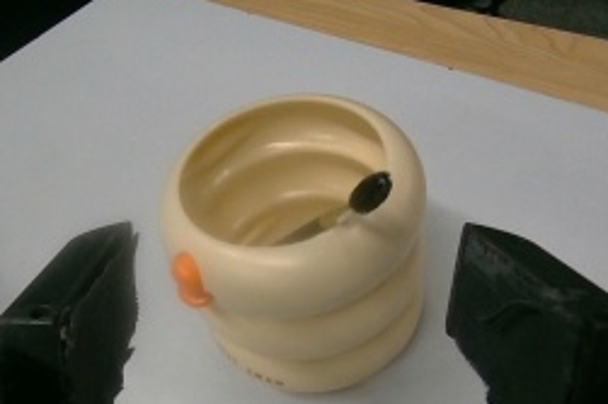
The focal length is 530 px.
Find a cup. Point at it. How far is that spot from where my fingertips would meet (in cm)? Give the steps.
Where the fingertips would meet: pixel (283, 267), depth ≈ 11.2 cm
Cup: pixel (299, 247), depth ≈ 17.1 cm
Ahead = object depth - fingertip depth = 17.1 - 11.2 = 5.9 cm
Right of the fingertips ≈ 1.0 cm
Down from the fingertips ≈ -0.3 cm
Distance = sqrt(ahead^2 + right^2 + down^2) = sqrt(5.9^2 + 1.0^2 + (-0.3)^2) = 6.0 cm
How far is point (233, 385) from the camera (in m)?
0.25
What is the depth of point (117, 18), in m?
0.53
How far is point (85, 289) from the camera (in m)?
0.08
